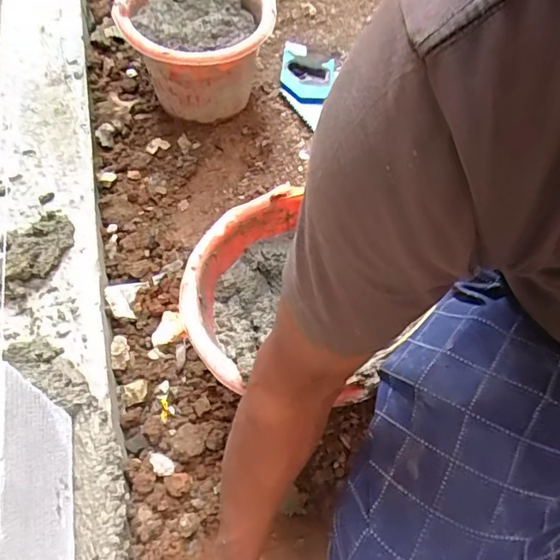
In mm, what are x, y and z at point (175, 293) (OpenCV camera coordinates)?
(-167, 22, 795)

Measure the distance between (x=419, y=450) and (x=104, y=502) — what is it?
0.40 metres

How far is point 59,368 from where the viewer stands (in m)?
0.68

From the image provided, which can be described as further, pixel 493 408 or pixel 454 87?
pixel 493 408

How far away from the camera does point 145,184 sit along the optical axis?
93.1 centimetres

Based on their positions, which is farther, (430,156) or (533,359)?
(533,359)

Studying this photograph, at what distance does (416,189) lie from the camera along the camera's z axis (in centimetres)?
20.9

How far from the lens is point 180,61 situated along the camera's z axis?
83.1cm

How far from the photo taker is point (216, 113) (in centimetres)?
100.7

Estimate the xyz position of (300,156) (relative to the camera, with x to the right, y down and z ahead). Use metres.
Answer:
(0.039, -0.239, 0.971)

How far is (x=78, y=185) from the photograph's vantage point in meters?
0.91

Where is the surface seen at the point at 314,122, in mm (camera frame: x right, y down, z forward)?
(71, -329, 1055)

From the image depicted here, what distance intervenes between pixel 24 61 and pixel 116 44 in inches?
8.22

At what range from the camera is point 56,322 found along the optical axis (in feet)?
2.46

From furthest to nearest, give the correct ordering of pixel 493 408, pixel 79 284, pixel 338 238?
pixel 79 284, pixel 493 408, pixel 338 238

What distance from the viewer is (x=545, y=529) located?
35.4 centimetres

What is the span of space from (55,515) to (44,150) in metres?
0.70

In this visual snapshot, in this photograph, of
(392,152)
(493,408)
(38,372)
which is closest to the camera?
(392,152)

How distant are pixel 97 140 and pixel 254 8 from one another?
1.327 feet

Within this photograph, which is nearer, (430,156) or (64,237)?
(430,156)

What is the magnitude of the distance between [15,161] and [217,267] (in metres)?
0.56

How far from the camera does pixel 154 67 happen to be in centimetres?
89.5

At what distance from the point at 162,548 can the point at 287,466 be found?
0.949ft
